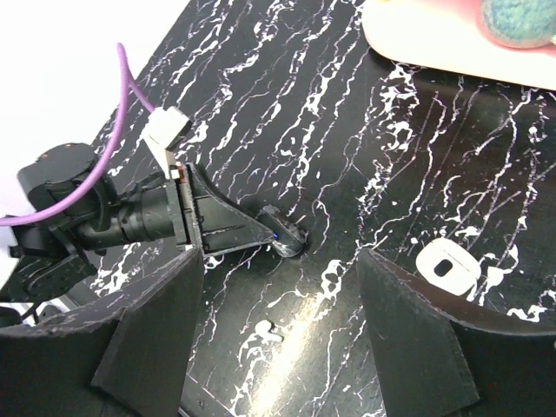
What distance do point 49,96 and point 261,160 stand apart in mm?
422

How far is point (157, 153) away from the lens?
357mm

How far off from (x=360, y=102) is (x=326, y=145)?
0.076 meters

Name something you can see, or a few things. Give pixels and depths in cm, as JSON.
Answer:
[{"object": "earbud", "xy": [265, 330], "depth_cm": 38.1}]

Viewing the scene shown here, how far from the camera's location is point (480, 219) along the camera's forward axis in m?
0.347

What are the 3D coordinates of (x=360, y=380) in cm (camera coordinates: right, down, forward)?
(7.8, 16.7, 33.4)

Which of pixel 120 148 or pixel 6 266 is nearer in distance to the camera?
pixel 6 266

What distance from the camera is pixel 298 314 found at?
380 millimetres

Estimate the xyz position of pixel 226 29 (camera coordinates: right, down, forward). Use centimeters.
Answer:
(-10.1, -33.6, 62.1)

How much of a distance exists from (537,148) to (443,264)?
0.164 m

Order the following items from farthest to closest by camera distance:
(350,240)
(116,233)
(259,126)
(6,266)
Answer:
(259,126)
(350,240)
(116,233)
(6,266)

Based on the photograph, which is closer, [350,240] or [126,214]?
[126,214]

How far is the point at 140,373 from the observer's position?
0.085m

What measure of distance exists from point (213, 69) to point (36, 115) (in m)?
0.322

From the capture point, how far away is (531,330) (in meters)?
0.061

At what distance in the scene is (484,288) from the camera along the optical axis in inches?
12.73

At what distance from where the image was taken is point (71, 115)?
63.0cm

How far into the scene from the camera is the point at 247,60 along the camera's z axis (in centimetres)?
56.7
